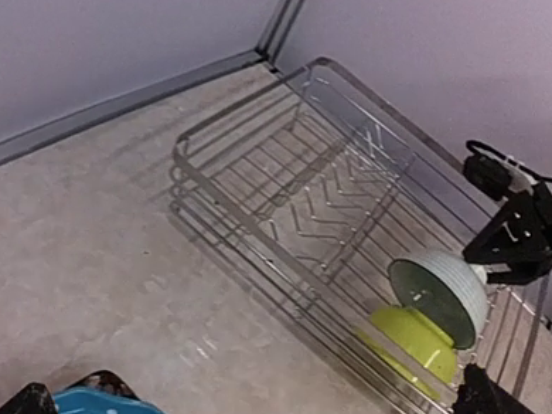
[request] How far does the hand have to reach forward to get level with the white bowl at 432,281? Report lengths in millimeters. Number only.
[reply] 261
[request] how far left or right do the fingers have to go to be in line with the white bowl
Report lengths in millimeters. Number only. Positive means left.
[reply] -161
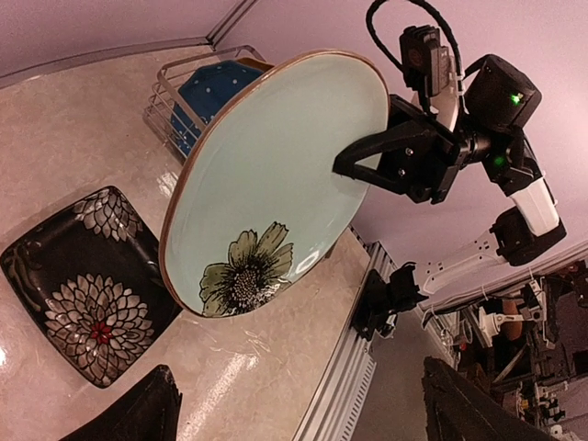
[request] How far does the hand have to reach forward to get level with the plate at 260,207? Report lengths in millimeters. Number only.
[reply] 126
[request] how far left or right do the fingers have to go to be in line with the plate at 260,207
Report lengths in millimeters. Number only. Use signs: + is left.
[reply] +23
